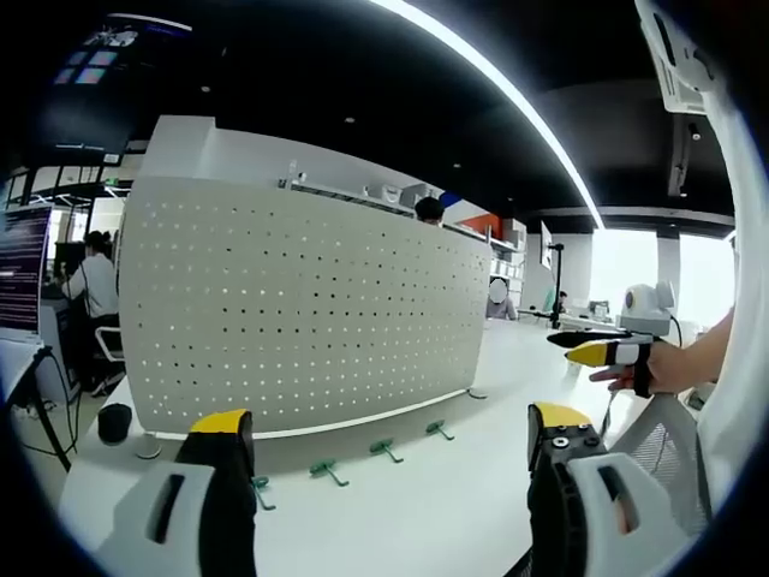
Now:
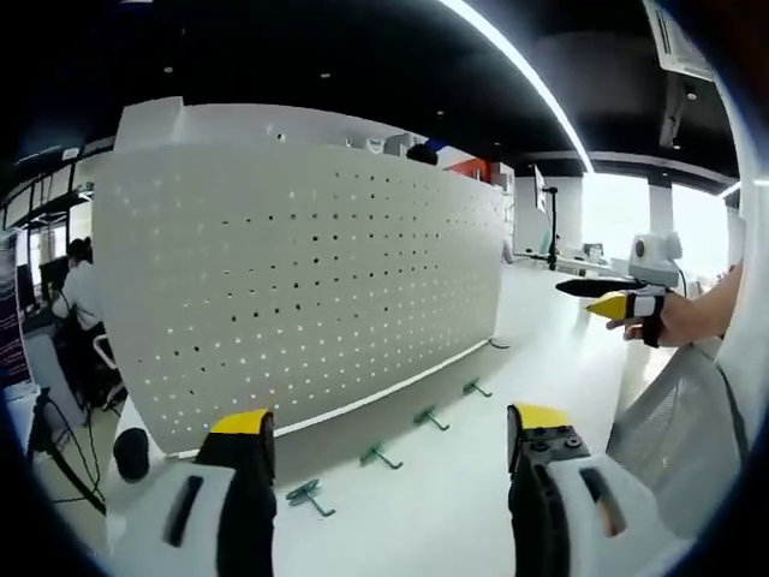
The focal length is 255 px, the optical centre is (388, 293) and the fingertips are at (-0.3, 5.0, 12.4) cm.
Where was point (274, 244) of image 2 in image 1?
[273, 275]
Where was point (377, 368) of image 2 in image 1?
[346, 398]
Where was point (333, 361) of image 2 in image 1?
[306, 383]
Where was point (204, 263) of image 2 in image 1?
[211, 280]
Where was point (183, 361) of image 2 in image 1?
[177, 354]
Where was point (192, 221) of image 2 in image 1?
[207, 244]
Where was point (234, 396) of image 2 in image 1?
[214, 395]
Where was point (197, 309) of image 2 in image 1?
[196, 315]
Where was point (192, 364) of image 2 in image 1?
[184, 359]
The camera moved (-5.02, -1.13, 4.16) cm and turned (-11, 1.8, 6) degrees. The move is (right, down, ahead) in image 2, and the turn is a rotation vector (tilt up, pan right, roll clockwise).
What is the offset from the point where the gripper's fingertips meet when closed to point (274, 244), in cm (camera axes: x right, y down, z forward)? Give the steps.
Same point in image 1: (273, 275)
Lens distortion: too large to triangulate
Depth by eye ~ 25.0 cm
Right of the camera ~ -12.2 cm
Down from the camera ~ -5.3 cm
Offset = (right, down, depth) - fingertips = (-12.2, -5.3, 25.0) - (-0.3, 5.0, 12.4) = (-11.9, -10.3, 12.6) cm
Would the fingertips close on that exact spot? no
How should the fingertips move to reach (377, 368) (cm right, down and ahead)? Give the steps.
Same point in image 1: (346, 398)
Lens distortion: too large to triangulate
Depth by eye ~ 38.1 cm
Right of the camera ~ -1.6 cm
Down from the camera ~ 11.5 cm
Offset = (right, down, depth) - fingertips = (-1.6, 11.5, 38.1) - (-0.3, 5.0, 12.4) = (-1.3, 6.5, 25.7) cm
Would the fingertips close on that exact spot? no
